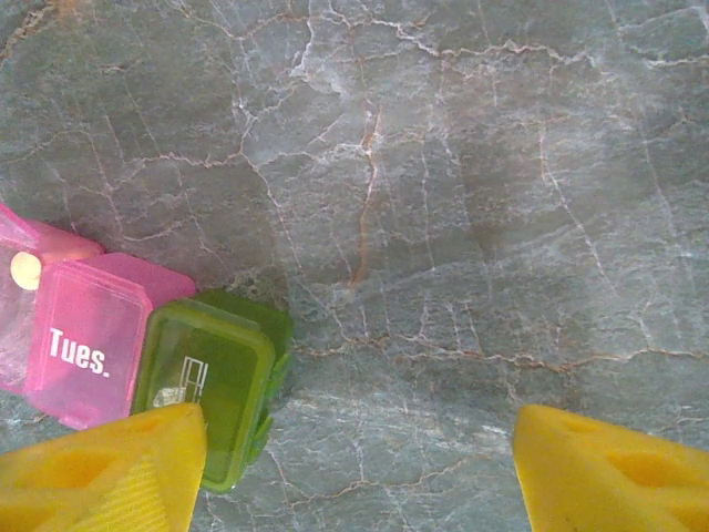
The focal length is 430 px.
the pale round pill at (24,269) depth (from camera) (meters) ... 0.110
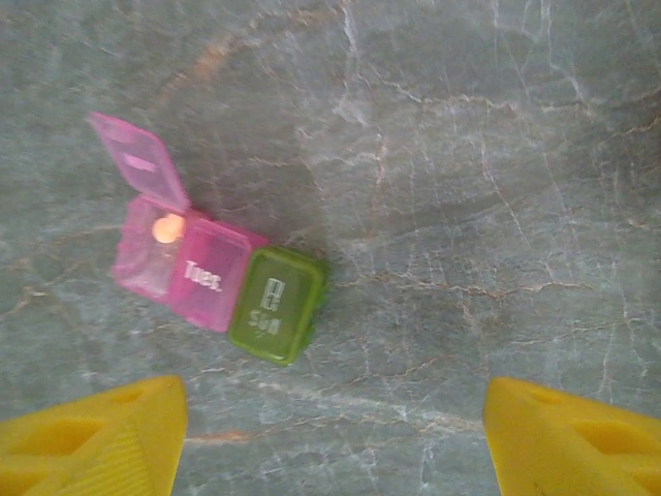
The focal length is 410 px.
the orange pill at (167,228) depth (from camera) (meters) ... 0.169
